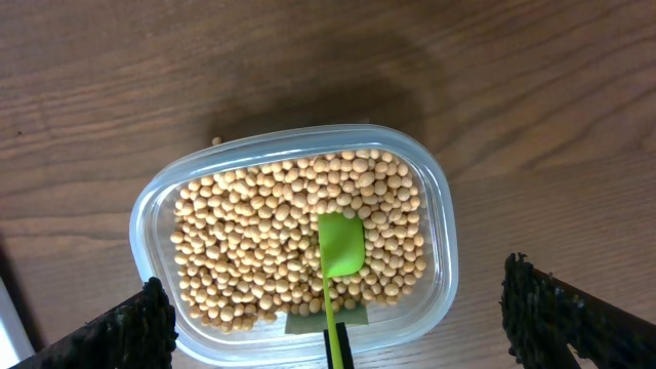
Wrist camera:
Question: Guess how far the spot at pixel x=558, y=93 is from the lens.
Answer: 21 centimeters

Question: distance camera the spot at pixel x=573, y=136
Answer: 22 centimeters

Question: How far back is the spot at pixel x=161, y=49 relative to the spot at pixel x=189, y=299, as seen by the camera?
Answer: 3 centimeters

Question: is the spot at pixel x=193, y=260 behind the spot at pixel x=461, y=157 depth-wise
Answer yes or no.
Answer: no

